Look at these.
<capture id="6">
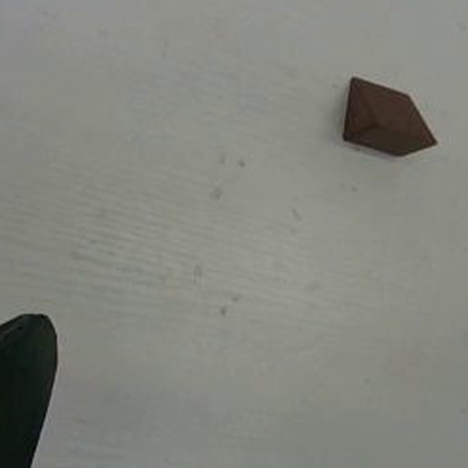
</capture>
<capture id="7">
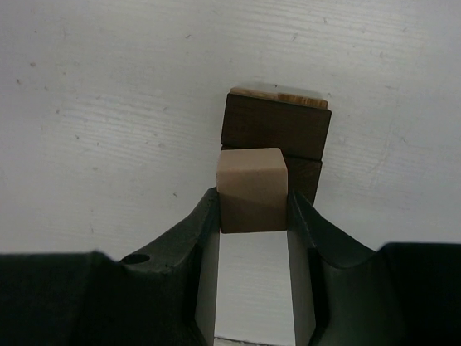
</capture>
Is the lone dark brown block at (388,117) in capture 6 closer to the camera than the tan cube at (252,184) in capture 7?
No
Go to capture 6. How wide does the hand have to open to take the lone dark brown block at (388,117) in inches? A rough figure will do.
1 inch
